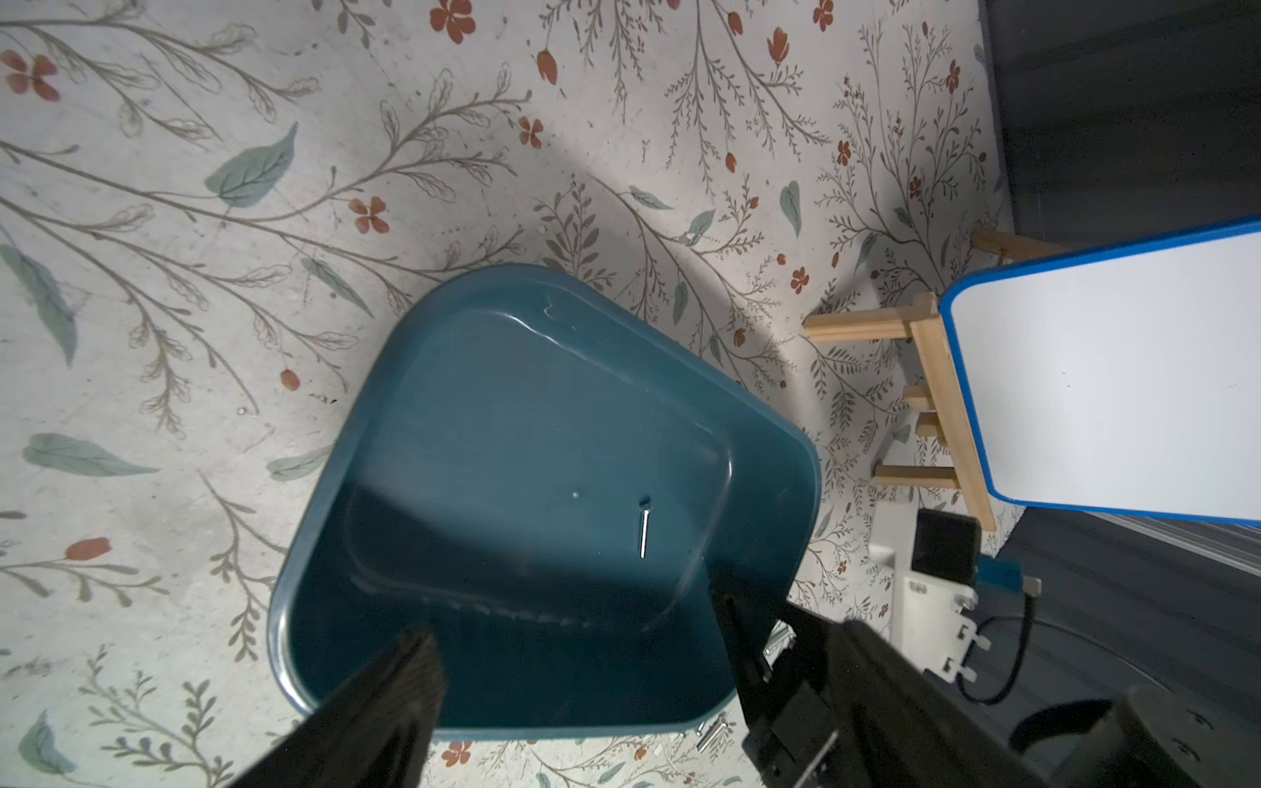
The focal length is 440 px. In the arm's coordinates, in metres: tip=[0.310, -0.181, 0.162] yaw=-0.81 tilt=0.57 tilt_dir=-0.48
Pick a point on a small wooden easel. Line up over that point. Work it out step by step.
Small wooden easel: at (913, 321)
Where the gripper would land: (472, 427)
Error right in the image ≈ 0.223 m
Error up in the image ≈ 0.041 m
Image right, in the arm's axes = (cos(yaw), sin(yaw)) = (cos(-0.81), sin(-0.81)) = (0.689, -0.724)
Image up, in the arm's axes = (-sin(yaw), cos(yaw)) = (0.724, 0.689)
Move = error right × image right + error up × image up = 0.223 × (0.689, -0.724) + 0.041 × (0.724, 0.689) = (0.183, -0.133) m
Goal = tip + move = (0.310, -0.181) + (0.183, -0.133) = (0.493, -0.314) m
Distance to move = √(0.183² + (-0.133)²) = 0.226 m
Lined up already (within 0.02 m)? 0.226 ≥ 0.02, so no
